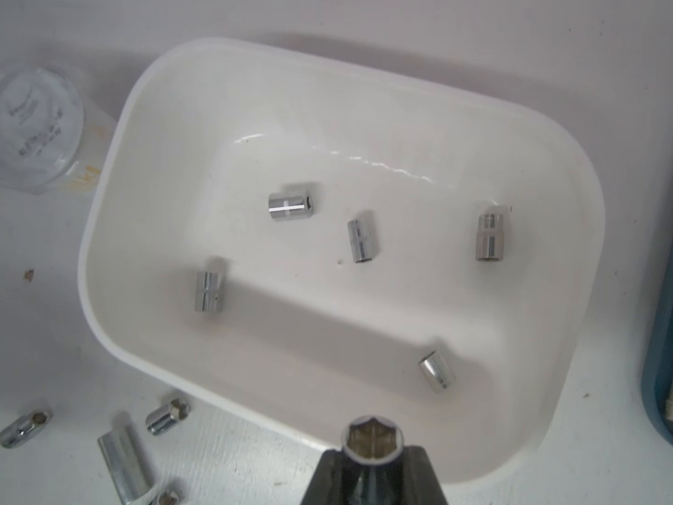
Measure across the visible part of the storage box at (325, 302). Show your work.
True size: about 16.6 cm
Edges: (283, 435), (397, 75)
Size in the image = sqrt((397 - 283)^2 + (435 - 75)^2) = 378 px
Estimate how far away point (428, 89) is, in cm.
14.4
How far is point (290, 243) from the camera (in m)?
0.214
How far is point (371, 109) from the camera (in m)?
0.166
